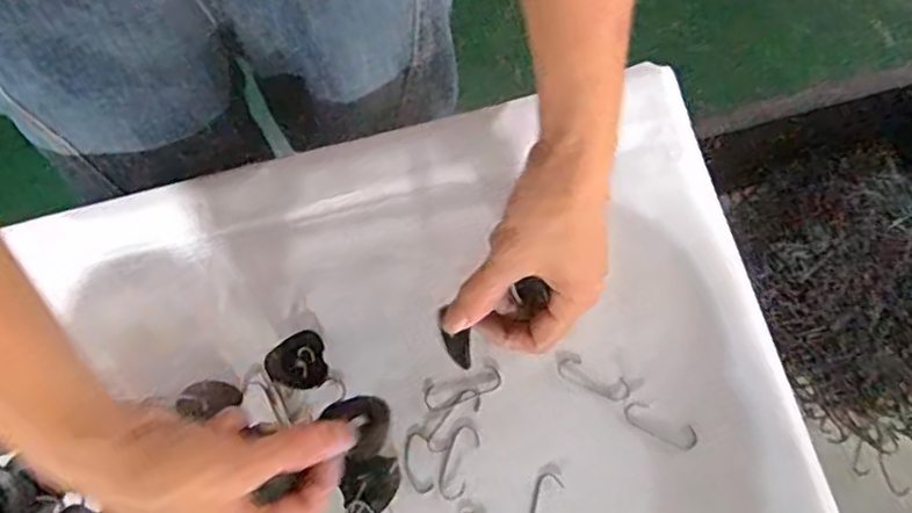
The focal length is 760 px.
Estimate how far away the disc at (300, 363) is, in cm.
44.3
